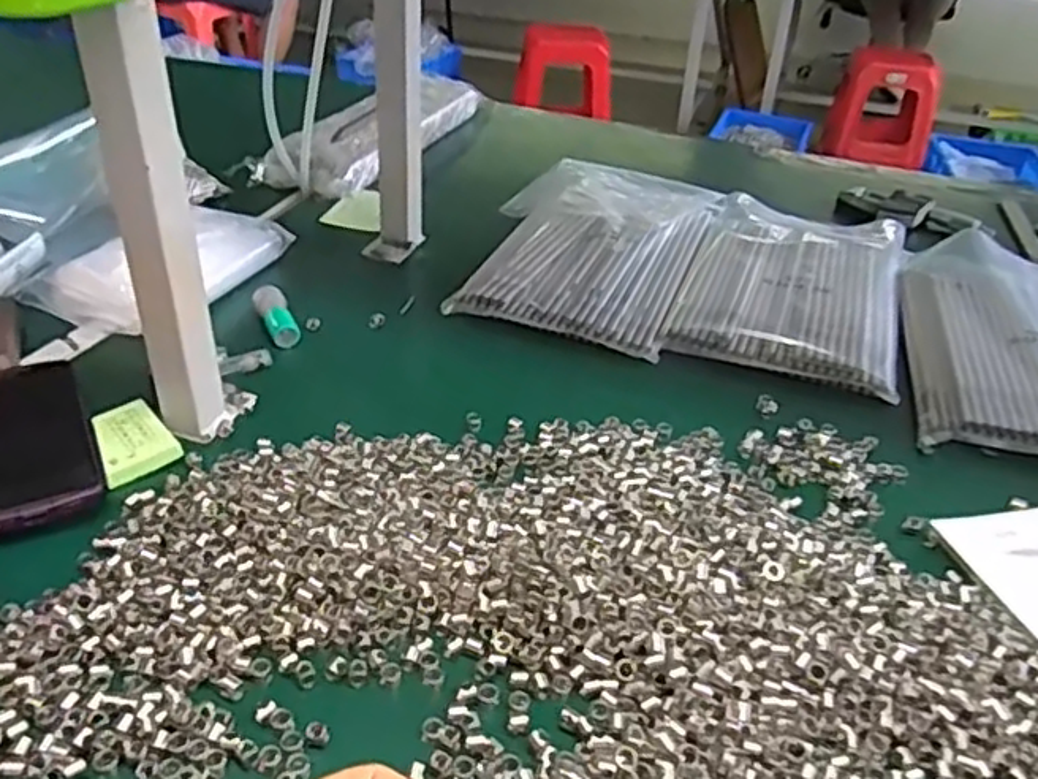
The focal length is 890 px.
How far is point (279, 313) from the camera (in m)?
0.70
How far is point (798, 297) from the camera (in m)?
0.83
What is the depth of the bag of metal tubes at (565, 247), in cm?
85.6
